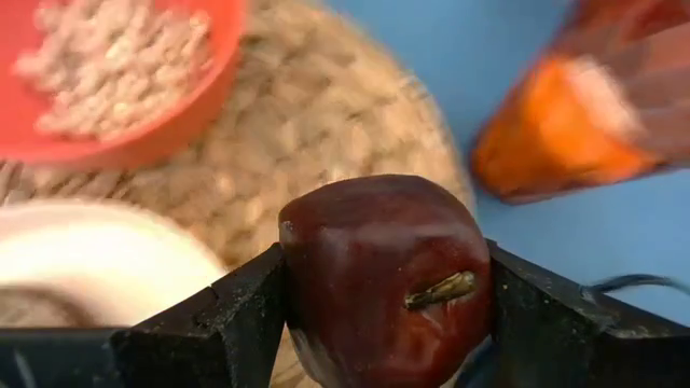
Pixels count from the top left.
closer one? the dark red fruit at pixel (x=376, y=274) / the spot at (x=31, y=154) It's the dark red fruit at pixel (x=376, y=274).
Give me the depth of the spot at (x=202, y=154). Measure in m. About 0.204 m.
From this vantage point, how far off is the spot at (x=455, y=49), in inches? Around 10.3 in.
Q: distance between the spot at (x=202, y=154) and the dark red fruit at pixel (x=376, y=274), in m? Best guess: 0.161 m.
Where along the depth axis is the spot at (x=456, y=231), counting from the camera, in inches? It's about 3.4 in away.
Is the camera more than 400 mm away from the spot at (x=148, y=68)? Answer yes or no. No
